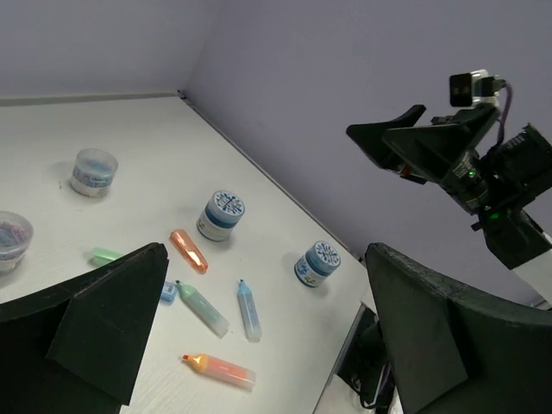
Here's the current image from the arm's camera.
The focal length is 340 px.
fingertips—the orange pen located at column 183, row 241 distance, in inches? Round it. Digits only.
17

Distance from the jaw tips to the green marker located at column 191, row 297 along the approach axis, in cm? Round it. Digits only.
13

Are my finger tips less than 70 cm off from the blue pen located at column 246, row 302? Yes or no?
Yes

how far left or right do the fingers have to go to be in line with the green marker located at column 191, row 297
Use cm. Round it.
12 to the left

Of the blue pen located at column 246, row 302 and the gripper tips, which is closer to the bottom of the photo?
The blue pen located at column 246, row 302

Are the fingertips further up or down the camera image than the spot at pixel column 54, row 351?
Up

